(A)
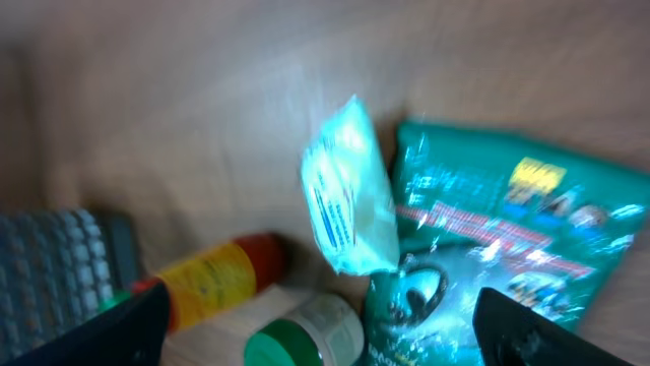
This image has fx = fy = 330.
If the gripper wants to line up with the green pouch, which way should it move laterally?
right
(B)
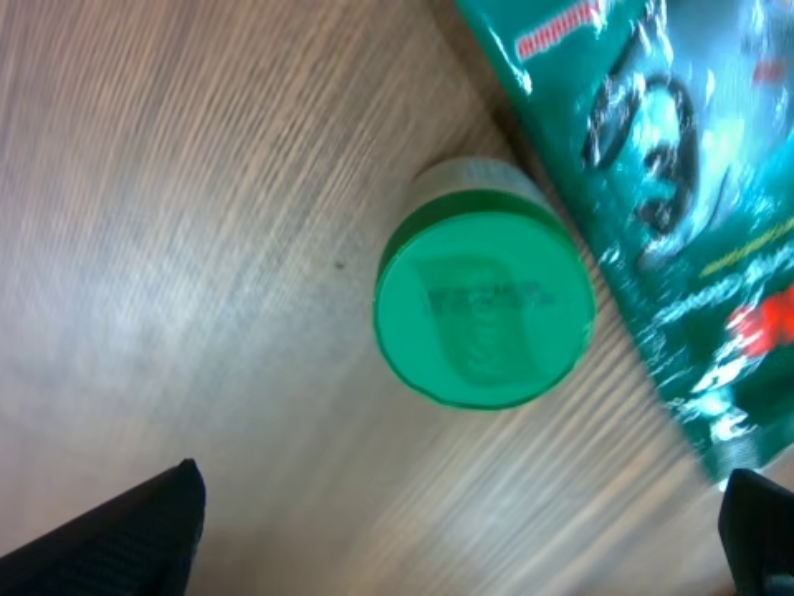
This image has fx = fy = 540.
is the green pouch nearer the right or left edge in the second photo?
right
